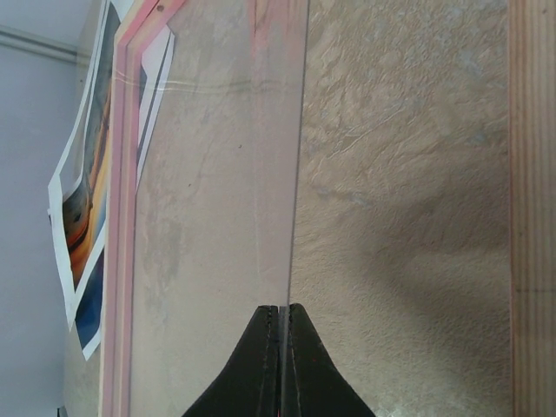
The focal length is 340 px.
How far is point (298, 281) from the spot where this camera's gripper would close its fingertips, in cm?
3.8

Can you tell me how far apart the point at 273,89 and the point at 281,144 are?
2.6 centimetres

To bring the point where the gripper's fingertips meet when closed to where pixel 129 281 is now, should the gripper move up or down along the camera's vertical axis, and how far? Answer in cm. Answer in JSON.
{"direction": "down", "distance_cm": 3.4}

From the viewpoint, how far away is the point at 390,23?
0.105 m

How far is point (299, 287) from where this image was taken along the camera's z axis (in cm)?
13.3

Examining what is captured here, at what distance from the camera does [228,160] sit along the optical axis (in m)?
0.180

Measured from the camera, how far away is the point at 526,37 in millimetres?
76

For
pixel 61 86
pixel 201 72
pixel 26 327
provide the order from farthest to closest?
pixel 61 86 > pixel 26 327 > pixel 201 72

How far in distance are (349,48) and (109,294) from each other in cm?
28.2

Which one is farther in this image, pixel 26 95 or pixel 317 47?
pixel 26 95

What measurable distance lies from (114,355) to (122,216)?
0.123 meters

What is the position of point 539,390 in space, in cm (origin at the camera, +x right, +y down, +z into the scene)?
(5.5, 3.9, 7.1)

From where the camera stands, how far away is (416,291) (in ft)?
0.310

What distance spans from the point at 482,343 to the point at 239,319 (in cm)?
11.0

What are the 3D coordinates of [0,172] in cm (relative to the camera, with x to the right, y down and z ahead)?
(-52.7, -6.5, 63.8)

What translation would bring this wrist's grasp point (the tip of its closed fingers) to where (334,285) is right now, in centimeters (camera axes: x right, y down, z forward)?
(1.9, -0.6, 2.3)

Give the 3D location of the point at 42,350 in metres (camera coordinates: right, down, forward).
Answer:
(-0.465, 0.283, 0.663)

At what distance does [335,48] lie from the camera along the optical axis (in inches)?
4.83

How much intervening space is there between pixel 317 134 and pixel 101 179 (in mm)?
387

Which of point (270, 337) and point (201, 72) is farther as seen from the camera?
point (201, 72)

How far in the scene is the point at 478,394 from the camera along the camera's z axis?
81 mm

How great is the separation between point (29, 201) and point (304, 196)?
2.386 feet

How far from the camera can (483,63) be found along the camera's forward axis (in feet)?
0.273

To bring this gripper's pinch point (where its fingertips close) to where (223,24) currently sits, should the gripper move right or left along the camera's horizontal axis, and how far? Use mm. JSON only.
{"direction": "left", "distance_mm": 31}

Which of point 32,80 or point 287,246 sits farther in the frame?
point 32,80

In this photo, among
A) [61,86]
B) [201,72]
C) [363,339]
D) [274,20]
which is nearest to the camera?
[363,339]

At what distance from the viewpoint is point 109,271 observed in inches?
11.74
